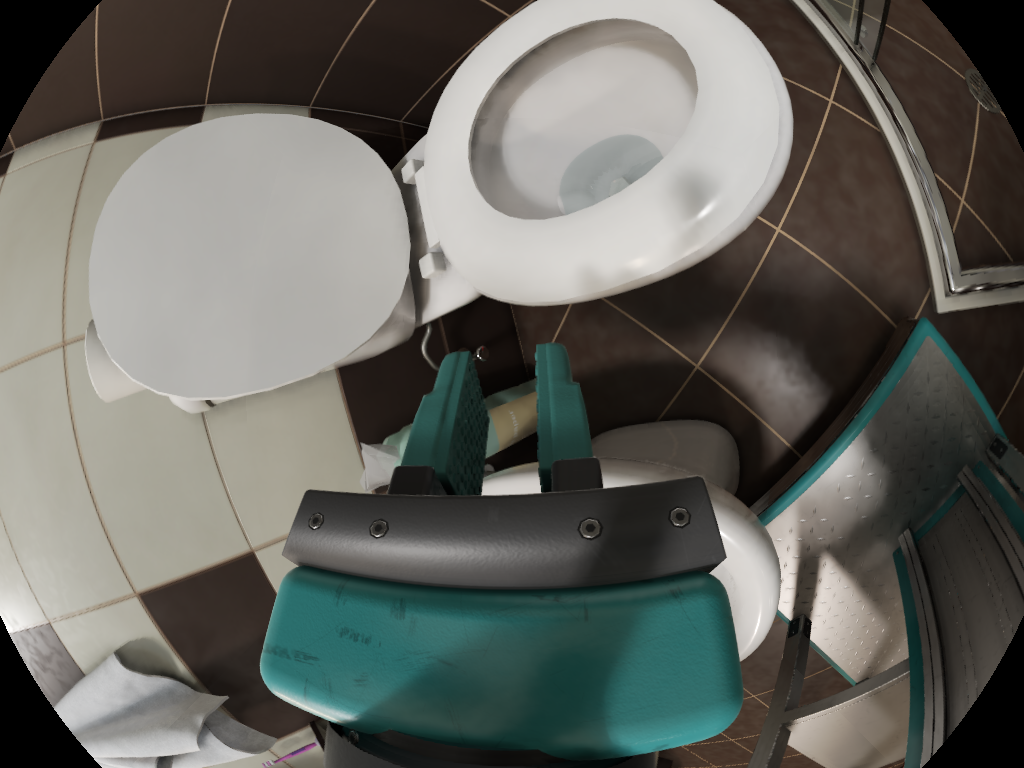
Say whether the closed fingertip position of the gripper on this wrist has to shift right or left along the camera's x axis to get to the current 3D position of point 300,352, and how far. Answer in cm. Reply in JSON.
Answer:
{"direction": "left", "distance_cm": 21.9}

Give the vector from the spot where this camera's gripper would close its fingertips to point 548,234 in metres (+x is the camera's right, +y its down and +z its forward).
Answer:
(0.033, -0.132, 0.145)

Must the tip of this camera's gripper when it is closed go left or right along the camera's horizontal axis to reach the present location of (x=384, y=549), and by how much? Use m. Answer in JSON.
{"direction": "left", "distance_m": 0.025}

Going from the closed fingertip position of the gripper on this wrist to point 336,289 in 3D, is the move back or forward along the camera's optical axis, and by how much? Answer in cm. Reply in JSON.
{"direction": "forward", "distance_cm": 20.2}

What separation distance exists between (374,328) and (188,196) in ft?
0.94

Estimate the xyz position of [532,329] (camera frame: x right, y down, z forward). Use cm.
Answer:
(5.2, -13.9, 85.3)

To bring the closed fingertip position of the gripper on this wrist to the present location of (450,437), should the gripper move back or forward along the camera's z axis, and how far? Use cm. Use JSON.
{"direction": "back", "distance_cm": 4.1}

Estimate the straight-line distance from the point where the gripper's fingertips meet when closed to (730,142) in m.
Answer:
0.23

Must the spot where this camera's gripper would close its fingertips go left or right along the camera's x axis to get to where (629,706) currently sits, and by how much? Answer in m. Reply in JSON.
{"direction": "right", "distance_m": 0.018}

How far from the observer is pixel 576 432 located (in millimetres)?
84

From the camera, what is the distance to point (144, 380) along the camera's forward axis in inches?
7.26

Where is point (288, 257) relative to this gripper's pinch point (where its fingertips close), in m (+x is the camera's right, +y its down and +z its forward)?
(-0.243, -0.139, 0.164)

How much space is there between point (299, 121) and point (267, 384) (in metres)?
0.35

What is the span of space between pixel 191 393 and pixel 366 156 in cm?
36.2

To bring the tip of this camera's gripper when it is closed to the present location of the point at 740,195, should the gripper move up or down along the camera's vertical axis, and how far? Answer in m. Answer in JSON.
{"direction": "up", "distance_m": 0.130}

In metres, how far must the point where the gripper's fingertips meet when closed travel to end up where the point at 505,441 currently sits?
0.53

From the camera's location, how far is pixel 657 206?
0.21 meters

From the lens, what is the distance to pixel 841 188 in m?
0.31

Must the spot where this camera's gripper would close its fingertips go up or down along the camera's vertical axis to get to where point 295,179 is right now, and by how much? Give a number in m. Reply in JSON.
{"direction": "up", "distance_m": 0.245}

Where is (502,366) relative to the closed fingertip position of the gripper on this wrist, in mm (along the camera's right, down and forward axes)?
(-23, -44, 702)
